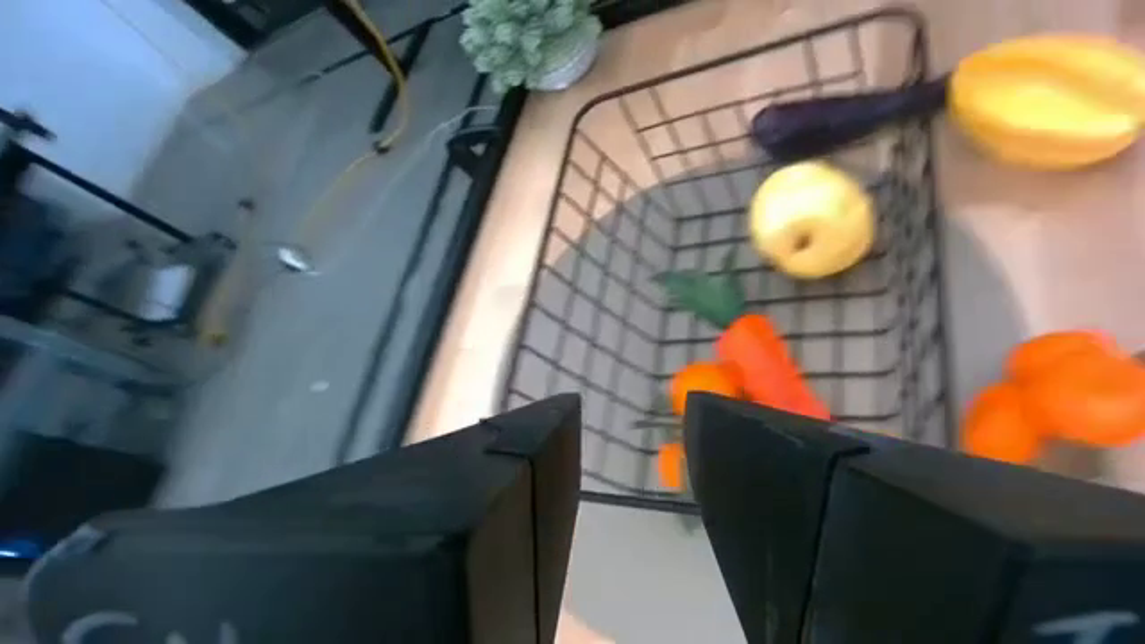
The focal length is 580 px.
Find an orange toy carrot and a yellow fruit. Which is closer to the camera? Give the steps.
Orange toy carrot: at (705, 294), depth ≈ 40.5 cm
Yellow fruit: at (1047, 90), depth ≈ 32.9 cm
Comparison: 32.9 < 40.5
Answer: yellow fruit
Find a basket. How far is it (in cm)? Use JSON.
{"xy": [666, 169], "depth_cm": 54.4}
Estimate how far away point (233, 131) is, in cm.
362.8
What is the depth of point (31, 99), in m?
3.175
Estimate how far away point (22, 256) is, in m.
2.601
